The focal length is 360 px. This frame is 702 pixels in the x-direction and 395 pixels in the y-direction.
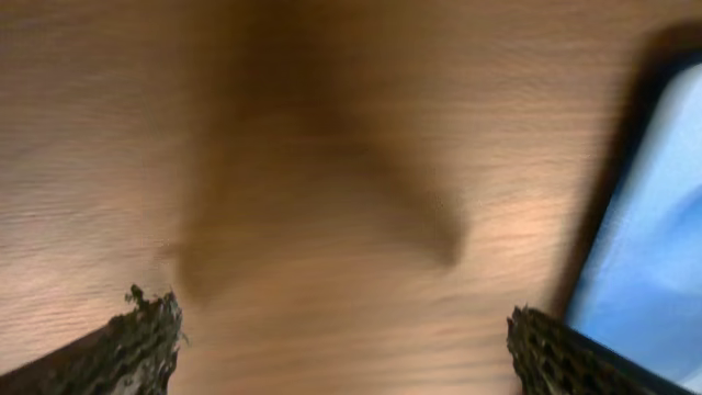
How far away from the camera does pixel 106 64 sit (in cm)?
7.3

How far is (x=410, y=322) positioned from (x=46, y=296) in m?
0.11

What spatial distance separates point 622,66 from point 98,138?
0.417ft

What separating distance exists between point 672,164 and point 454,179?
61 mm

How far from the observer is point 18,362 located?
0.346 feet

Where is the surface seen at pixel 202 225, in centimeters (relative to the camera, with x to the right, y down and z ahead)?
(-3.9, 0.7, 9.3)

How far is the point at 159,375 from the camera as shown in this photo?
0.313ft

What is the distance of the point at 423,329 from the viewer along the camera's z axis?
122 mm

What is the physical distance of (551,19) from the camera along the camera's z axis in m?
0.08

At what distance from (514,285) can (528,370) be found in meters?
0.03

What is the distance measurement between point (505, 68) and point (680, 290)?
0.10 m

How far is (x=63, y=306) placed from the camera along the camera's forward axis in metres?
0.10

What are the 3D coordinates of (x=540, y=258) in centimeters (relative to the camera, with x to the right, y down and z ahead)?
(6.1, 1.9, 11.4)

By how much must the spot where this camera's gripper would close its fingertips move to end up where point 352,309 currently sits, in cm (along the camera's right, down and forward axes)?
(0.1, 0.2, 1.8)

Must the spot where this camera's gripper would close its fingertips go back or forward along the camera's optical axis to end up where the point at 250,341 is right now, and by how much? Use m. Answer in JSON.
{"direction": "forward", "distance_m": 0.019}

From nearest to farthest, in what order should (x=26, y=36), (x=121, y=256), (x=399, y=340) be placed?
(x=26, y=36)
(x=121, y=256)
(x=399, y=340)

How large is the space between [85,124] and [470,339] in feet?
0.43

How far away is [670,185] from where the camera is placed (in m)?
0.10

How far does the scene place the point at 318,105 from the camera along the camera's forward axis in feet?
0.27

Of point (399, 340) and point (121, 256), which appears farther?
point (399, 340)

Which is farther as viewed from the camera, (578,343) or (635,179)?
(635,179)

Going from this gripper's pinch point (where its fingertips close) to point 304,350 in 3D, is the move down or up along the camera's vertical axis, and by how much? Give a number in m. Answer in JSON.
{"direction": "down", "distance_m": 0.017}

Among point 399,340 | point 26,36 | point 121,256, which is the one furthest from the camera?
point 399,340

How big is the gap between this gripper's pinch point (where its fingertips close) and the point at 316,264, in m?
0.02

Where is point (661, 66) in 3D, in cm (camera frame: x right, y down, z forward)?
(7.9, -3.3, 9.0)

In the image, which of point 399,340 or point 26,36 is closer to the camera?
point 26,36

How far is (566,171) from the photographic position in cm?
10.1
